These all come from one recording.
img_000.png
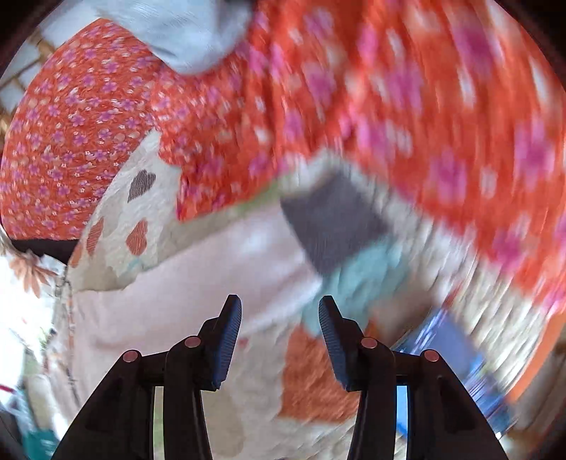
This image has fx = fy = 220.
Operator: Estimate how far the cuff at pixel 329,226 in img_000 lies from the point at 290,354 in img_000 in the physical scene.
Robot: about 109 mm
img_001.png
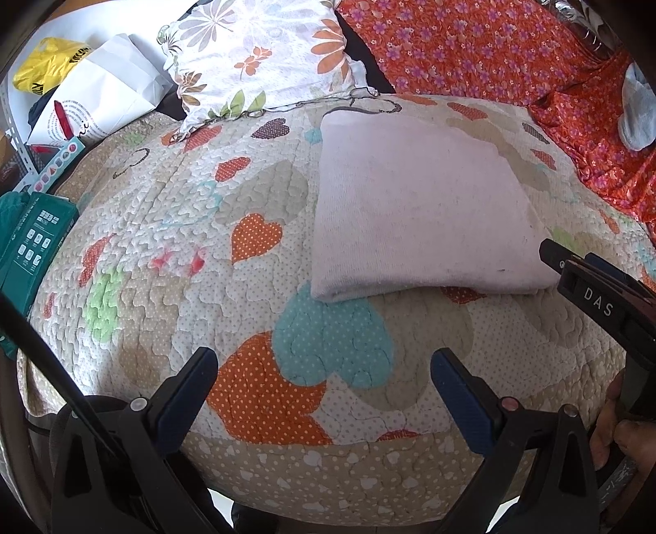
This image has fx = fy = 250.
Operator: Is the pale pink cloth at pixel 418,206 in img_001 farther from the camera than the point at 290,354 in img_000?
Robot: yep
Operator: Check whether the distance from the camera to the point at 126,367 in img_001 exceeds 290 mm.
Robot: nope
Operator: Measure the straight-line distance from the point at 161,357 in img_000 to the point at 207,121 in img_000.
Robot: about 313 mm
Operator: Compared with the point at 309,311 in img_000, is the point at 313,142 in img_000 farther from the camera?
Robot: yep
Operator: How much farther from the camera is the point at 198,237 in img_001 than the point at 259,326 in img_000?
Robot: 82 mm
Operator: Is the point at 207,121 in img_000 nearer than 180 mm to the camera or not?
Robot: nope
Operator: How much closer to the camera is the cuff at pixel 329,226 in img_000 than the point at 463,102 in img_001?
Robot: 226 mm
